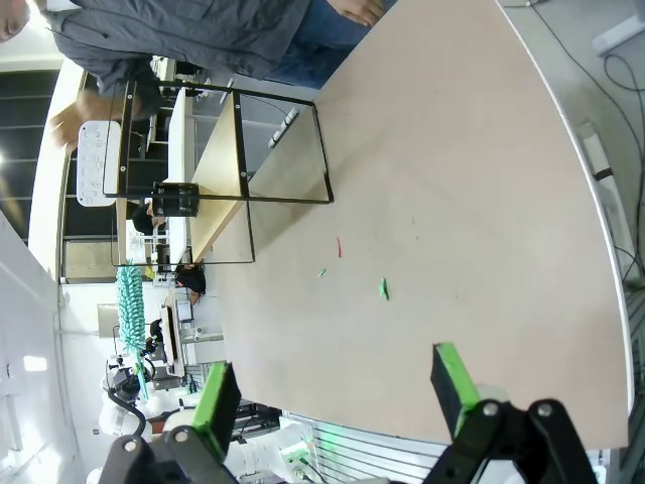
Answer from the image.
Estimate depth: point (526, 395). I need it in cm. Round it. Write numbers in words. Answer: thirty-one centimetres
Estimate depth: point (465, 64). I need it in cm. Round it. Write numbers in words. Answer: thirty-five centimetres
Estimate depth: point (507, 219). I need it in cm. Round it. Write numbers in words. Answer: thirty-three centimetres
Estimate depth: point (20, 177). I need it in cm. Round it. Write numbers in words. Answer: three hundred forty-six centimetres
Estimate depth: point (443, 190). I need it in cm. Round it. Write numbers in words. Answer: forty centimetres
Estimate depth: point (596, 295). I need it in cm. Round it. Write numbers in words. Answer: twenty-five centimetres
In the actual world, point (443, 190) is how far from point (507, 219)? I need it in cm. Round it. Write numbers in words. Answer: nine centimetres
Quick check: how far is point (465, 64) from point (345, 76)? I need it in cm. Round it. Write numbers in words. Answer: twenty-five centimetres
